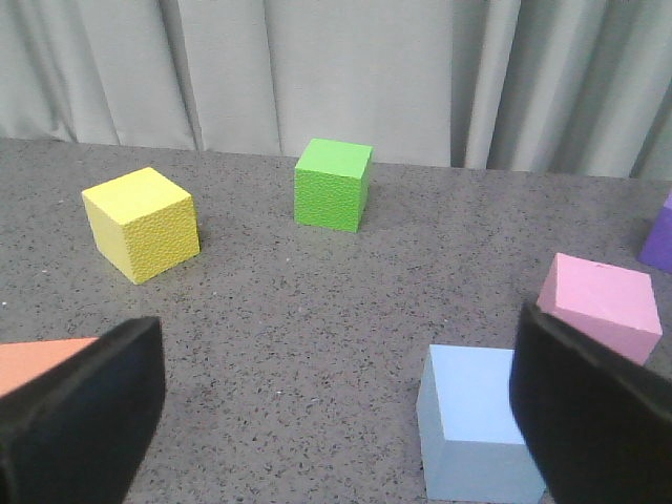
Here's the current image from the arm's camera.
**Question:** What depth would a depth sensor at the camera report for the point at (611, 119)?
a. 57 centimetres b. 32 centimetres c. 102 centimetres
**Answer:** a

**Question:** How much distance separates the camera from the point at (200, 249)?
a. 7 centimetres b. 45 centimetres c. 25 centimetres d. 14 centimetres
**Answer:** b

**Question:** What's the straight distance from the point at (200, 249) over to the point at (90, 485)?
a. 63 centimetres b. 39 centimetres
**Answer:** b

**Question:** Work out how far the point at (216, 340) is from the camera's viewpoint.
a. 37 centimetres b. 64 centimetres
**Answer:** a

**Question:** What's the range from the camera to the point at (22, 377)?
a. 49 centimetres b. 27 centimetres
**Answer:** b

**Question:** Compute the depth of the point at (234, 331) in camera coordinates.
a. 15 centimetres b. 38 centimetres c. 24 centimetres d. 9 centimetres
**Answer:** b

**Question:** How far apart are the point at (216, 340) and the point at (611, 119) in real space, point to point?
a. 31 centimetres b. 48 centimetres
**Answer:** b

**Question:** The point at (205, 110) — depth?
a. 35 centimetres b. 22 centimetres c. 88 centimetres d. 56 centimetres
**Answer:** d

